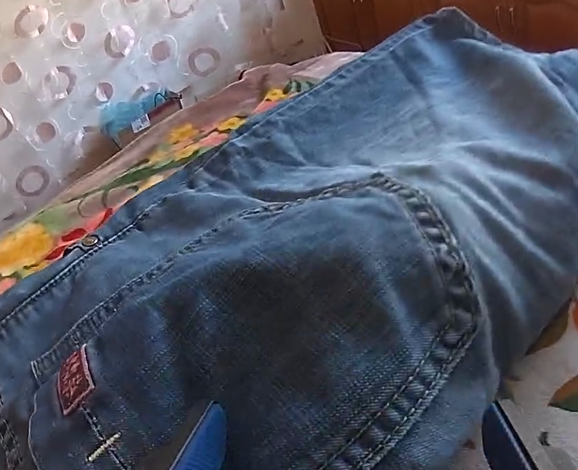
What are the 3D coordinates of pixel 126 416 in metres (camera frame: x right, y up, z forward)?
(-0.051, -0.053, 0.118)

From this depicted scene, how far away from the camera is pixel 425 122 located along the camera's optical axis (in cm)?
23.4

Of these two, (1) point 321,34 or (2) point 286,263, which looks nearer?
(2) point 286,263

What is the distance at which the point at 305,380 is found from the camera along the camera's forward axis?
0.358 feet

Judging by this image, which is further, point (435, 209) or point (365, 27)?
point (365, 27)

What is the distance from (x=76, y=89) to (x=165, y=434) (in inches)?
72.50

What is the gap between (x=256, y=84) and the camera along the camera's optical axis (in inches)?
48.58

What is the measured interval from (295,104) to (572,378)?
0.23 meters

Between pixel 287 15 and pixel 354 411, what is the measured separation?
2099 millimetres

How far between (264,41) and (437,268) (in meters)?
2.00

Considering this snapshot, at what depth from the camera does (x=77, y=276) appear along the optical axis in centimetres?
20.8

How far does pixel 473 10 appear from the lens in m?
1.26

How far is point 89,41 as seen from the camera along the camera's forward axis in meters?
1.54

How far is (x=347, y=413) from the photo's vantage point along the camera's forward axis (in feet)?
0.34

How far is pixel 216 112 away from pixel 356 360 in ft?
3.74

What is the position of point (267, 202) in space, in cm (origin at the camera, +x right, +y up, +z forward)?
(-1.0, 1.6, 20.8)

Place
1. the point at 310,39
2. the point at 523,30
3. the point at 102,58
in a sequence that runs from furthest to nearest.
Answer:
1. the point at 310,39
2. the point at 102,58
3. the point at 523,30

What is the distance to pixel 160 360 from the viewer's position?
126 mm

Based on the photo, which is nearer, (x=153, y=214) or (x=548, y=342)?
(x=548, y=342)

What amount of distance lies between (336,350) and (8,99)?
186.3cm

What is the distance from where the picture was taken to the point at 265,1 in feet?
5.93

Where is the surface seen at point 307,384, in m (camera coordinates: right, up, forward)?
(0.004, -0.039, 0.109)

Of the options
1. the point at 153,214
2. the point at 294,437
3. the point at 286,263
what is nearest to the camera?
the point at 294,437
